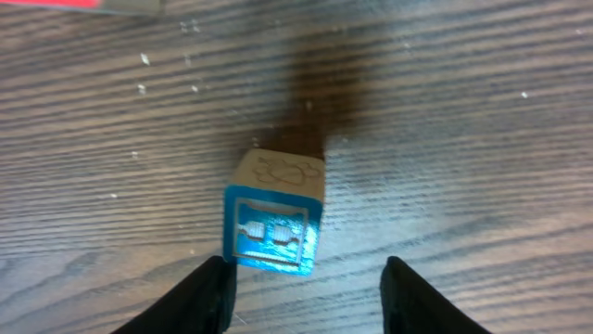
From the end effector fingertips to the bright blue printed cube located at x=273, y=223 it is 2.0 centimeters.
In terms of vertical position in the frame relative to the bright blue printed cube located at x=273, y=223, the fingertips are further down.
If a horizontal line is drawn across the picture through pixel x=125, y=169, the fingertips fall below it.
